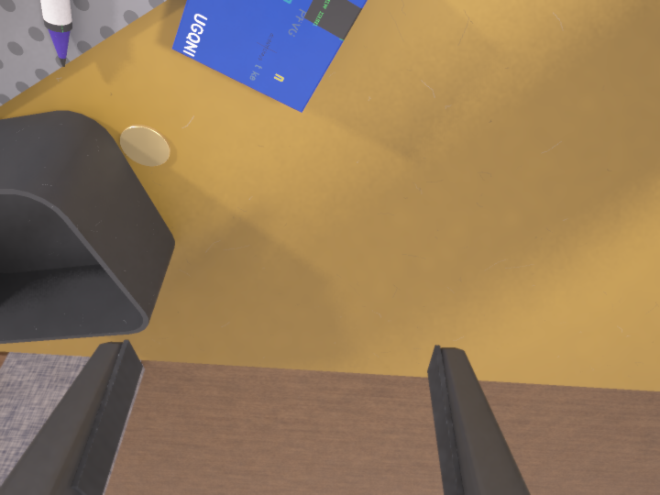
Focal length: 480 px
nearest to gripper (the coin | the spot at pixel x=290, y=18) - the spot at pixel x=290, y=18
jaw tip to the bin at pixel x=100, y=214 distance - 15.1 cm
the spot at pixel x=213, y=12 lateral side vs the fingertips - left
